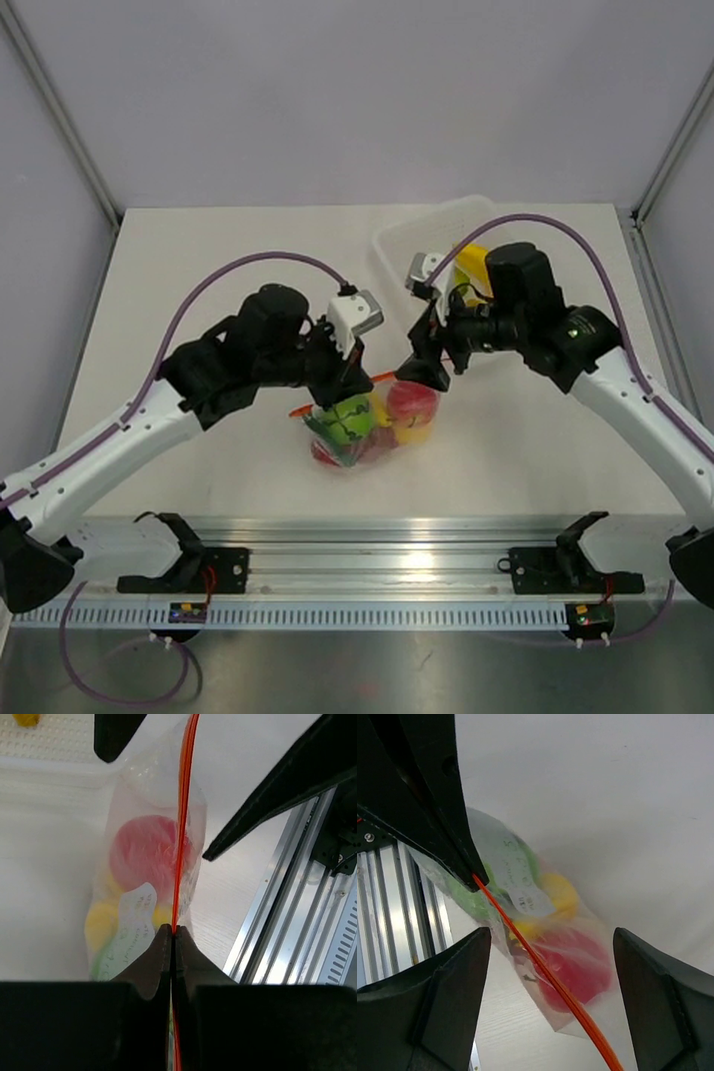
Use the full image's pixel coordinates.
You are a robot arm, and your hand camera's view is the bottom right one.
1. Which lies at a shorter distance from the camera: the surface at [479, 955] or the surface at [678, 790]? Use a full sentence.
In the depth comparison of the surface at [479, 955] and the surface at [678, 790], the closer one is the surface at [479, 955].
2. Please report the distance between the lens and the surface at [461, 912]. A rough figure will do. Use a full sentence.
The surface at [461, 912] is at a depth of 43 cm.
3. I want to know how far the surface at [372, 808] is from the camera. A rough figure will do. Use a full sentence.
Relative to the camera, the surface at [372, 808] sits at a depth of 11 cm.
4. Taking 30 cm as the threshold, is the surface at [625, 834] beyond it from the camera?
yes
